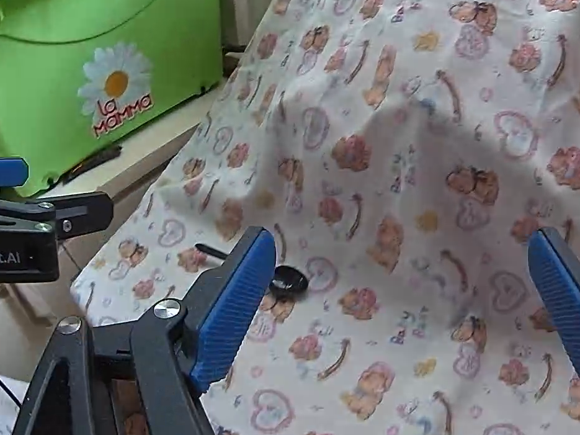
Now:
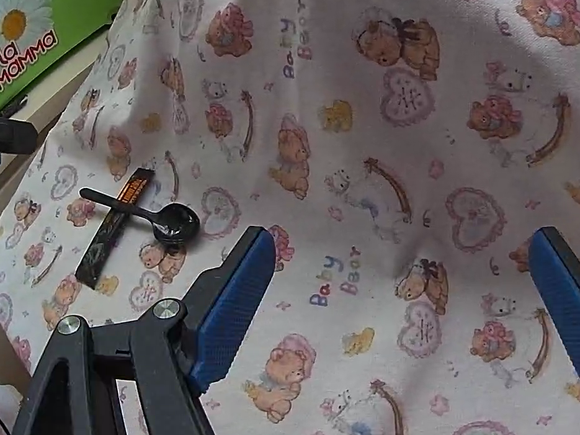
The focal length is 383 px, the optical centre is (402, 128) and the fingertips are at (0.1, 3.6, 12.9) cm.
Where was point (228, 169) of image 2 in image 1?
[333, 245]
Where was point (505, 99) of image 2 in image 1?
[534, 220]
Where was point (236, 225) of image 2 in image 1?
[335, 284]
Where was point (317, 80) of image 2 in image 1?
[417, 199]
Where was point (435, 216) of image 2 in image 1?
[482, 289]
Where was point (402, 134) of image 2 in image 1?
[467, 236]
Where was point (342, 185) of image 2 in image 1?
[423, 266]
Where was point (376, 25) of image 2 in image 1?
[460, 170]
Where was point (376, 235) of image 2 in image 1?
[441, 299]
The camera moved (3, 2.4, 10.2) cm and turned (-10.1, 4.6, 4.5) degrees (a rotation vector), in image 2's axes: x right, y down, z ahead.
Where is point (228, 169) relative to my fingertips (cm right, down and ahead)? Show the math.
Same point in image 1: (333, 245)
Lens distortion: too large to triangulate
Depth ≈ 22.1 cm
Right of the camera ≈ -10.9 cm
Down from the camera ≈ 2.5 cm
From the fingertips = (right, down, depth) - fingertips = (-10.9, 2.5, 22.1) - (0.1, 3.6, 12.9) = (-11.0, -1.1, 9.2) cm
Is that point where the fingertips would close? no
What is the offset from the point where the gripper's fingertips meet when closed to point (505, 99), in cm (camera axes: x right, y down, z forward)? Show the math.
Same point in image 1: (534, 220)
Lens distortion: too large to triangulate
Depth ≈ 15.8 cm
Right of the camera ≈ 4.4 cm
Down from the camera ≈ -1.2 cm
From the fingertips = (right, down, depth) - fingertips = (4.4, -1.2, 15.8) - (0.1, 3.6, 12.9) = (4.3, -4.8, 2.9) cm
Is that point where the fingertips would close? no
